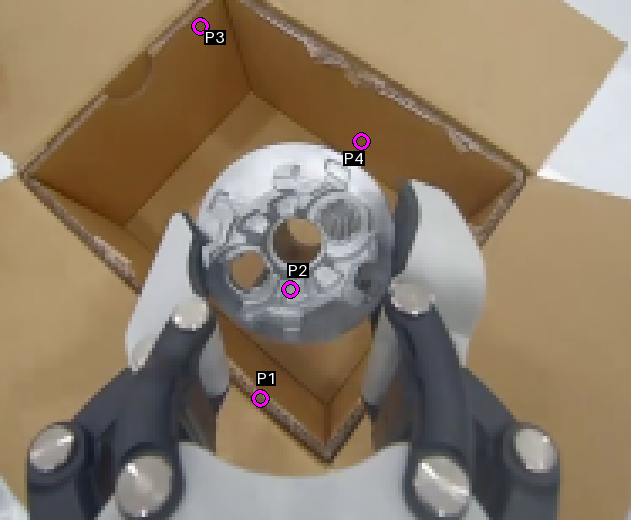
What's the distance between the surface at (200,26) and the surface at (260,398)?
about 30 cm
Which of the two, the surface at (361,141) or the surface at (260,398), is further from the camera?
the surface at (361,141)
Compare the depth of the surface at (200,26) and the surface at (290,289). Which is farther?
the surface at (200,26)
